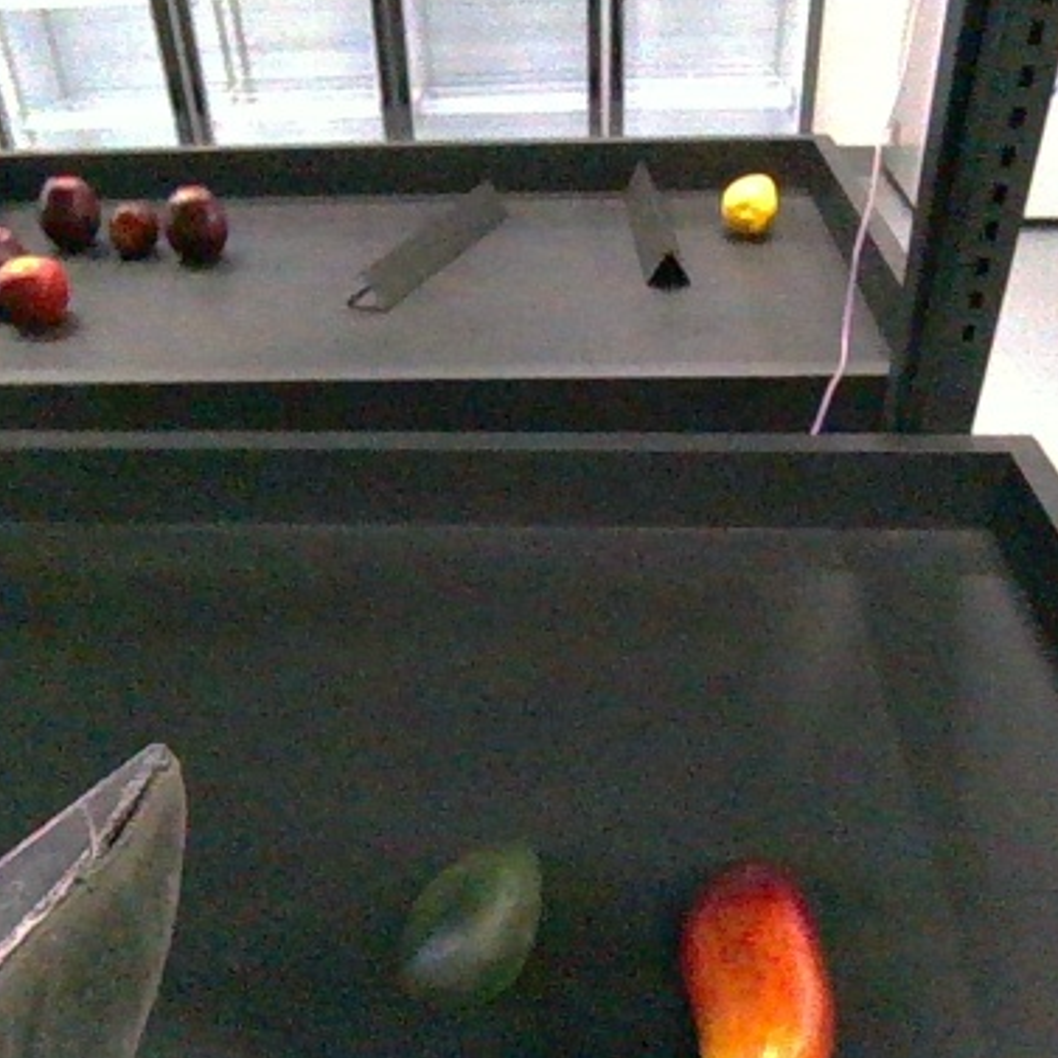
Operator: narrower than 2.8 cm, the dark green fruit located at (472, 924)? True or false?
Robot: false
